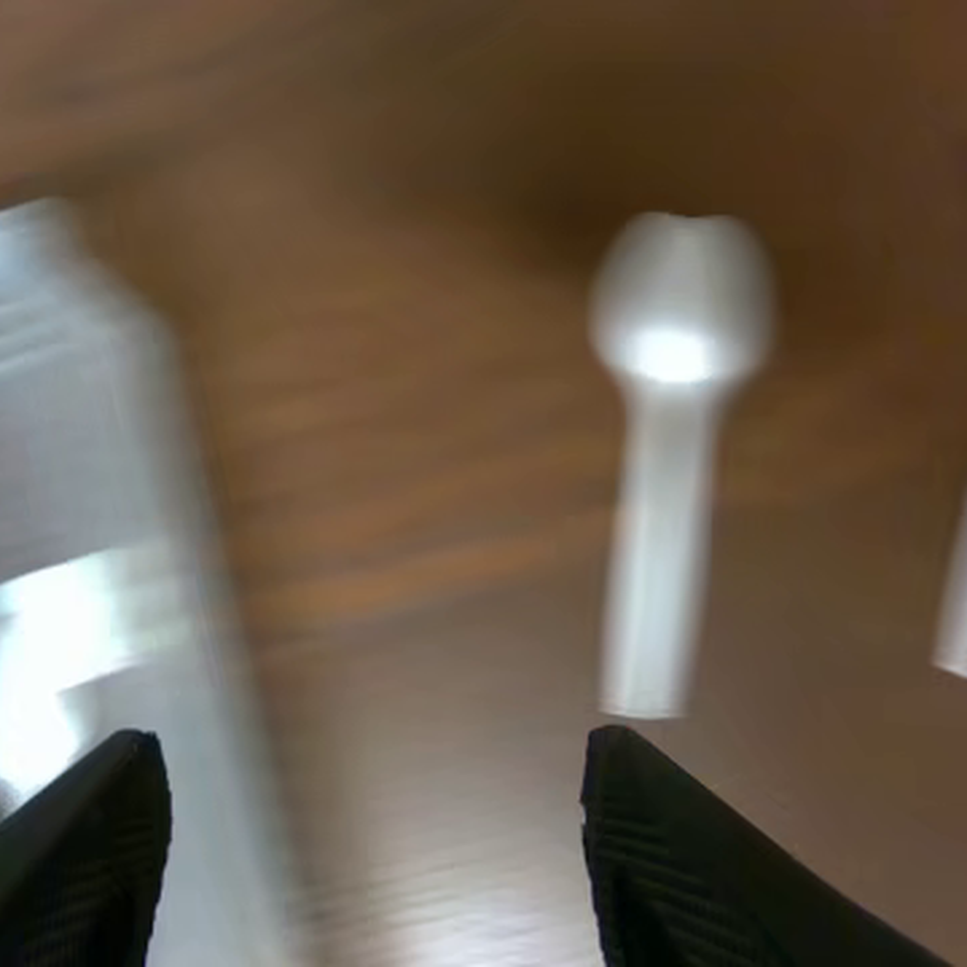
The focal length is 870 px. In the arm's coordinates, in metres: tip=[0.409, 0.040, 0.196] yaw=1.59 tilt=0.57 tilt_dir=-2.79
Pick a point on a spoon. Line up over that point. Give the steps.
Spoon: pixel (680, 291)
Going straight down, the gripper lands at: (488, 645)
Offset right in the picture ≈ 0.065 m
Offset up in the picture ≈ 0.119 m
Picture right, in the arm's axes = (cos(yaw), sin(yaw)) = (cos(1.59), sin(1.59)) = (-0.019, 1.000)
Picture up, in the arm's axes = (-sin(yaw), cos(yaw)) = (-1.000, -0.019)
Move = offset right * picture right + offset up * picture up = 0.065 * (-0.019, 1.000) + 0.119 * (-1.000, -0.019) = (-0.120, 0.063) m
New position = tip + move = (0.409, 0.040) + (-0.120, 0.063) = (0.289, 0.103) m
Length of the move = sqrt((-0.120)^2 + 0.063^2) = 0.136 m
Lined up before the move (within 0.02 m)? 0.136 >= 0.02, so no
